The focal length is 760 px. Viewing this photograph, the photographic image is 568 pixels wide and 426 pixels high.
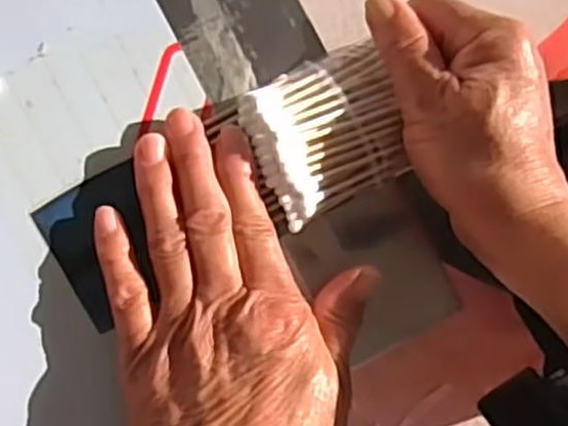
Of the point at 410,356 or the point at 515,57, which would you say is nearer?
the point at 515,57

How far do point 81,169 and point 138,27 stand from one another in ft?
0.22

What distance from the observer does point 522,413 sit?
1.006 feet

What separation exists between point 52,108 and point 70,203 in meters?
0.04

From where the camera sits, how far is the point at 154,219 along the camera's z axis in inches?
12.04

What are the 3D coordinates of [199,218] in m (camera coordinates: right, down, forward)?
(-0.035, 0.003, 0.303)

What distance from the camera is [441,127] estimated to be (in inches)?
12.22

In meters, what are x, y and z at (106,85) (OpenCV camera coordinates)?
(-0.077, -0.055, 0.326)

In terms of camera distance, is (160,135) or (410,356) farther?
(410,356)

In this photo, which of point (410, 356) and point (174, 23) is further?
point (410, 356)

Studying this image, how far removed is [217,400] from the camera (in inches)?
11.03

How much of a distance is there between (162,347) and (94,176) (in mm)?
81

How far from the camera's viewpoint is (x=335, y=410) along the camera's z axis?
0.29m

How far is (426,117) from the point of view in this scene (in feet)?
1.04

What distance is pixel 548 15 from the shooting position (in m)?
0.89

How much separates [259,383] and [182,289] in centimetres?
4.9

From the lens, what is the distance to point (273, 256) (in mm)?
310

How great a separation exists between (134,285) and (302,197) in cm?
7.8

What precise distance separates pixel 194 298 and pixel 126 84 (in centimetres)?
10.0

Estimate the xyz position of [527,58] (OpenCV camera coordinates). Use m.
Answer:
(0.095, -0.060, 0.320)

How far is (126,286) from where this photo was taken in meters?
0.30
